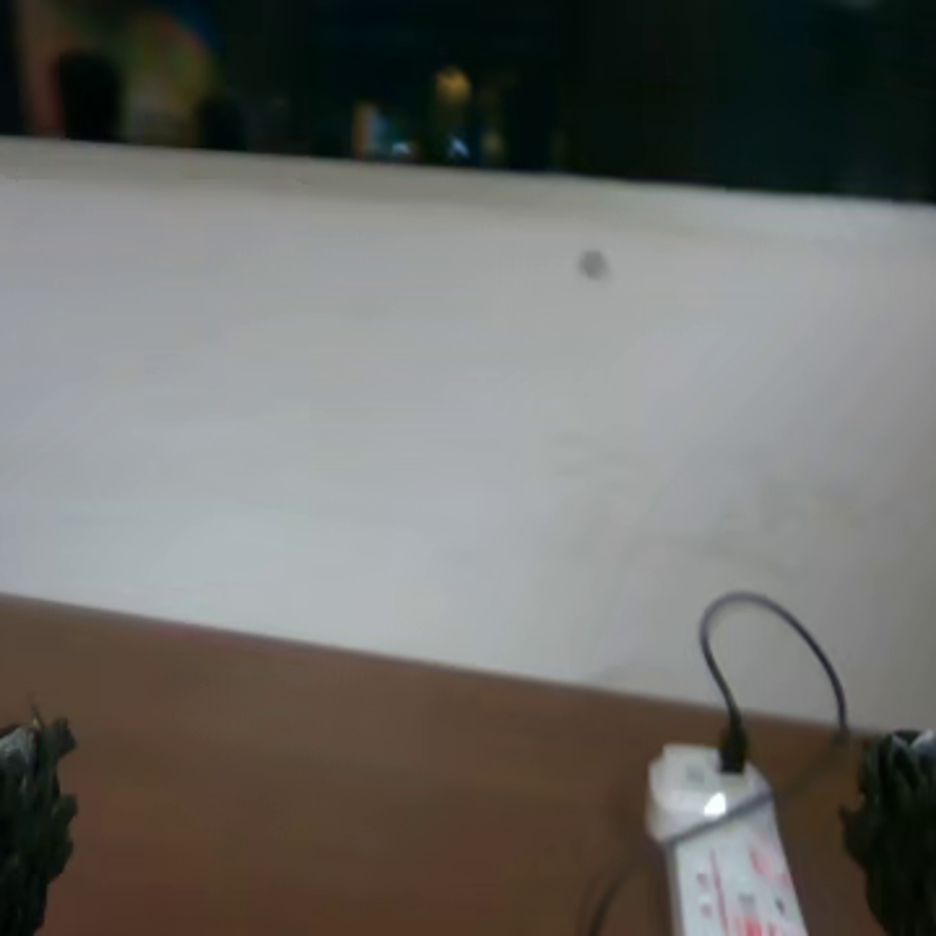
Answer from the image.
**Question:** For alignment with the white adapter, what lateral step should the arm take? Roughly is fine.
**Answer:** 14 cm to the right

**Question:** How far must I push the gripper forward so the fingertips line up with the white adapter? Roughly is fine.
**Answer:** 25 cm

